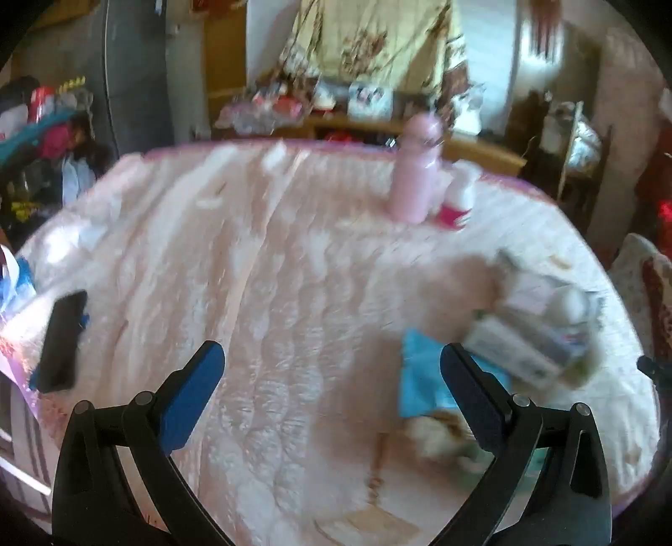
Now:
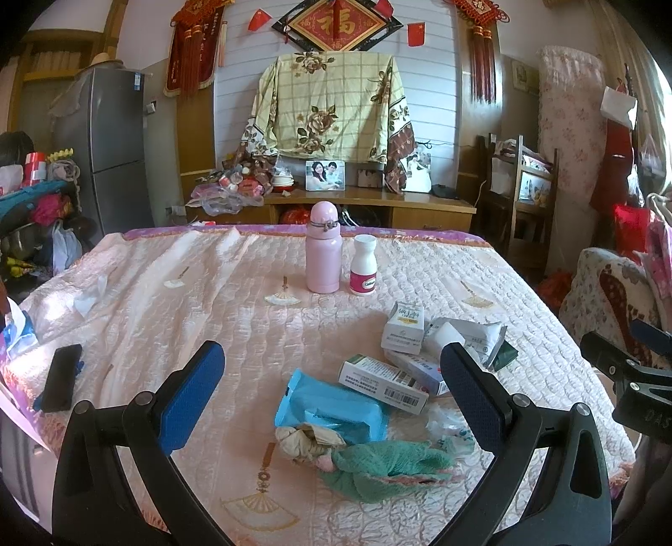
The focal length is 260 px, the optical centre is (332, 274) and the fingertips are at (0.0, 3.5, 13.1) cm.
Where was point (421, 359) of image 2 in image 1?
[545, 324]
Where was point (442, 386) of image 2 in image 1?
[573, 359]
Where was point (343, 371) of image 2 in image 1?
[475, 332]
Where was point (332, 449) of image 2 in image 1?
[476, 446]
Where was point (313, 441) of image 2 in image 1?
[456, 436]
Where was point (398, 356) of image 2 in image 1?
[521, 317]
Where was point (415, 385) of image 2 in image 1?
[541, 355]
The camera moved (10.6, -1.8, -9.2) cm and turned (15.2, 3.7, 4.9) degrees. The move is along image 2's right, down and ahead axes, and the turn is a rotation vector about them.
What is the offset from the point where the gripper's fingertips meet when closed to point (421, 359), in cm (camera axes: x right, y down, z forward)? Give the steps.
Same point in image 1: (545, 324)
Lens distortion: too large to triangulate
Depth: about 28.5 cm
Right of the camera: about 10.7 cm
Down from the camera: about 10.2 cm
From the fingertips = (right, down, depth) - fingertips = (10.7, 10.2, 28.5) - (0.0, 3.5, 13.1) = (10.7, 6.7, 15.4) cm
Would closing now pinch that exact spot? no
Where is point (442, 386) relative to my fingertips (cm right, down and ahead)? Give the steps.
Same point in image 1: (573, 359)
Lens distortion: too large to triangulate
Depth: about 23.3 cm
Right of the camera: about 11.4 cm
Down from the camera: about 11.5 cm
From the fingertips = (right, down, depth) - fingertips = (11.4, 11.5, 23.3) - (0.0, 3.5, 13.1) = (11.4, 8.0, 10.2) cm
Would closing now pinch that exact spot? no
